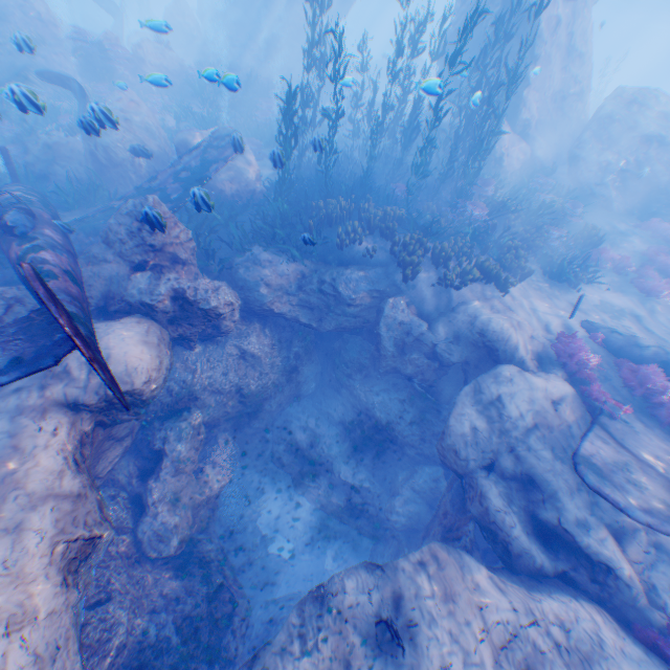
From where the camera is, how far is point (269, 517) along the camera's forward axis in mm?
20281

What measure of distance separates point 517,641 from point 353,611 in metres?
2.64

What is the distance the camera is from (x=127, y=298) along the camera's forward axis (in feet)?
24.3

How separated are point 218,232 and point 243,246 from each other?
0.96m

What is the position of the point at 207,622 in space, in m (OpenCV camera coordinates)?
(-2.82, 6.36, 7.42)

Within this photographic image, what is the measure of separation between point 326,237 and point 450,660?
1026cm

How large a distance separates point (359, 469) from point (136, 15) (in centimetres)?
6613

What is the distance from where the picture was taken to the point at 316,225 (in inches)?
469

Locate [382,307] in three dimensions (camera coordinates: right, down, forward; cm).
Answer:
(145, -85, 1022)

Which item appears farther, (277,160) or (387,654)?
(277,160)

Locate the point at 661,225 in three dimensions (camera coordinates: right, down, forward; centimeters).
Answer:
(1488, -499, 1528)

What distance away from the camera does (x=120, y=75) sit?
57.7ft

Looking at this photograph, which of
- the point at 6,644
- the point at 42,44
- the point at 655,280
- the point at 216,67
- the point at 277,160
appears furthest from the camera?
the point at 216,67

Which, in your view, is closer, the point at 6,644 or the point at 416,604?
the point at 6,644

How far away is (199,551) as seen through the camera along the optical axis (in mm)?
8391

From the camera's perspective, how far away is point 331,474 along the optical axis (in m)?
12.2

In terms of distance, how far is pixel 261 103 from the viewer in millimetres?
20094

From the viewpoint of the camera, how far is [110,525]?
5230 millimetres

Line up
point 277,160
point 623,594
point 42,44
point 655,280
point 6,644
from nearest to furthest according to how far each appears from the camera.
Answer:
point 6,644
point 623,594
point 277,160
point 655,280
point 42,44

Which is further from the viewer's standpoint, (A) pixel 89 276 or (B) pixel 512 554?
(A) pixel 89 276

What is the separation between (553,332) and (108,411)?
1160 cm

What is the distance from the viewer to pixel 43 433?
5164 millimetres

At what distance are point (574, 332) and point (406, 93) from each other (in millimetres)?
12279
